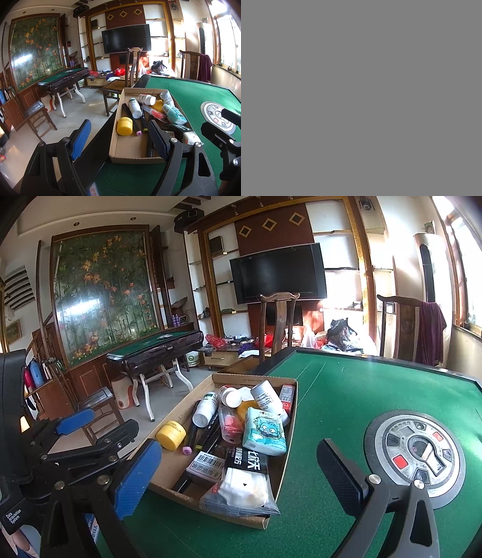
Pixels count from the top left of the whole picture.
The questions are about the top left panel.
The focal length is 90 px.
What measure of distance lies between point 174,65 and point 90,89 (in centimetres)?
233.5

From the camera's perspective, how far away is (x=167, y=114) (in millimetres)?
232

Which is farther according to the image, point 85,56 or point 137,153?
point 85,56

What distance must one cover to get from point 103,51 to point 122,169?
9.119ft

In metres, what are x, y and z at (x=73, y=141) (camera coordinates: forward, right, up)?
(0.070, -0.042, -0.038)

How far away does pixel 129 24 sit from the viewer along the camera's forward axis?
176.5 centimetres

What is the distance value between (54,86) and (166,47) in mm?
2400

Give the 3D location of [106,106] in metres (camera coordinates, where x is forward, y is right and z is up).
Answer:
(1.435, -0.203, -0.124)

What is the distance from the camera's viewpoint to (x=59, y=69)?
8.135 feet

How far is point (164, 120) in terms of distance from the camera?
8.97 inches

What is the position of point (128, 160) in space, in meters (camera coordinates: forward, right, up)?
(0.147, 0.017, -0.117)

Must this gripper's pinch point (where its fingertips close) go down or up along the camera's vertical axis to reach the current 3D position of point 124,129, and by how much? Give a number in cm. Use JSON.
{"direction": "down", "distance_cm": 4.0}

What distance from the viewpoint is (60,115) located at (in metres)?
1.608

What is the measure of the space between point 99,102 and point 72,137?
1867 millimetres

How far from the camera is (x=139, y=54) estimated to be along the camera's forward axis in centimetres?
114.7

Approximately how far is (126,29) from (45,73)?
2546 mm

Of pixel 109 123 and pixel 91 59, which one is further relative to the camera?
pixel 91 59

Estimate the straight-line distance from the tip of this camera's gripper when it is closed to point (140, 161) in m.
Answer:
0.097

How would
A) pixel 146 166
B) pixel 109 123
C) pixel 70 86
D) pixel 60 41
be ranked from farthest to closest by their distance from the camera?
pixel 60 41 → pixel 70 86 → pixel 109 123 → pixel 146 166

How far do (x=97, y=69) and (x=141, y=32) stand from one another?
5.703ft

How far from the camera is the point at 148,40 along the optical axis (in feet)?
5.725

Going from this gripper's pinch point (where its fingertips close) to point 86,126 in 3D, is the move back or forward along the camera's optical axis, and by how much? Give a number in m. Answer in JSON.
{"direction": "back", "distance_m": 0.032}

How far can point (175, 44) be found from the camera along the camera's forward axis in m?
1.583

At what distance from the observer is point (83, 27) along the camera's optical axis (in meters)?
2.110

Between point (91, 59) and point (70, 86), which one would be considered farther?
point (91, 59)

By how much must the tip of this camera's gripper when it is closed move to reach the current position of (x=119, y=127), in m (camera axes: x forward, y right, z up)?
(0.084, 0.000, -0.034)

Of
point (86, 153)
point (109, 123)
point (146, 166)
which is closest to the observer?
point (146, 166)
